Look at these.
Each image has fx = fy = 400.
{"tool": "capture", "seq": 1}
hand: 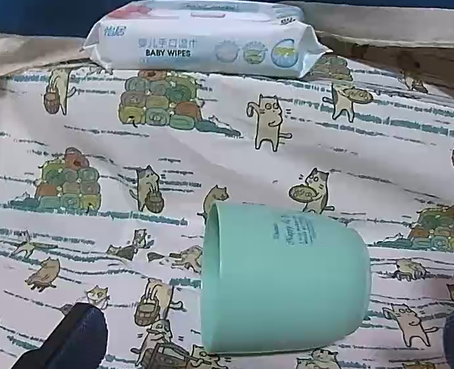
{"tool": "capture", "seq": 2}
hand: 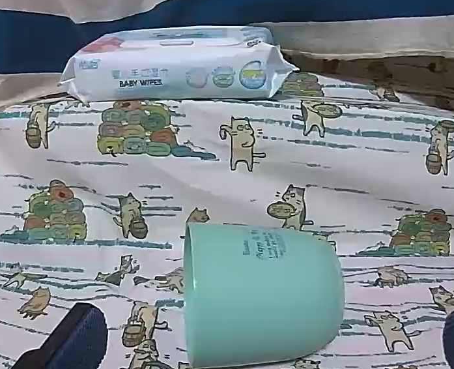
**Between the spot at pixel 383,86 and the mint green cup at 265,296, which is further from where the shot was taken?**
spot at pixel 383,86

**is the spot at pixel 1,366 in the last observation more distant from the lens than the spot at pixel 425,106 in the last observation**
No

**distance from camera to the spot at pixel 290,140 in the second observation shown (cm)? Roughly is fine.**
36

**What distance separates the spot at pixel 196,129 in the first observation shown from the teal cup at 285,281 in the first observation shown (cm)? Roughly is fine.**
19

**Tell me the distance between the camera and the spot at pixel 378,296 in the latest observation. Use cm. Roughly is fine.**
32

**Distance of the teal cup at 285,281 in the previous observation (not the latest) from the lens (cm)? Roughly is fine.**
20

